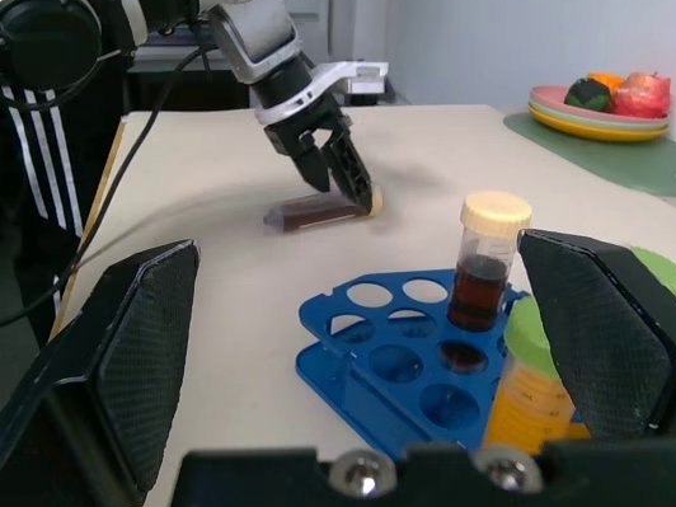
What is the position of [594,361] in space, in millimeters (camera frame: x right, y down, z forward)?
(40, 17, 80)

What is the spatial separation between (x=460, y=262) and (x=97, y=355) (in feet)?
0.76

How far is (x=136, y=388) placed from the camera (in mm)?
70

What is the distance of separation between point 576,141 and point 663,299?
2.414ft

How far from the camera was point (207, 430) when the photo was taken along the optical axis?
267 mm

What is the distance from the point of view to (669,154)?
69.6 cm

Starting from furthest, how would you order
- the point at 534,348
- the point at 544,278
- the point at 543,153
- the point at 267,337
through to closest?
the point at 543,153
the point at 267,337
the point at 534,348
the point at 544,278

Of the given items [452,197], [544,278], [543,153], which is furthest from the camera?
[543,153]

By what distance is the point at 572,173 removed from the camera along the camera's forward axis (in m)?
0.62

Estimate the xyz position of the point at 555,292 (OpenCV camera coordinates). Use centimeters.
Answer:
(3.9, 0.7, 9.2)

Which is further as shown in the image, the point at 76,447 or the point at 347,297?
the point at 347,297

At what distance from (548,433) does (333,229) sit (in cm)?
29.6

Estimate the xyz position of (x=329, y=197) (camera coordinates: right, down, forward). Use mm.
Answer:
(-7, -52, 466)

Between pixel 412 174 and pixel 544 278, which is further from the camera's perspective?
pixel 412 174

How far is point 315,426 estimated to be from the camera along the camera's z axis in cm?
27.4

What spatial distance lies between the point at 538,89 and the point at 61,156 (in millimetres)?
795

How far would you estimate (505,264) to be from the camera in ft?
0.85

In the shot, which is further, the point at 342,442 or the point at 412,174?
the point at 412,174

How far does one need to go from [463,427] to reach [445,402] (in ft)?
0.05

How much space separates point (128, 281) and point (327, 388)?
0.23m

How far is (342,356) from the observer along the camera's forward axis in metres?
0.26

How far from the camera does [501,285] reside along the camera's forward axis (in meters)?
0.27

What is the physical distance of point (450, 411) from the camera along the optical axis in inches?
9.52
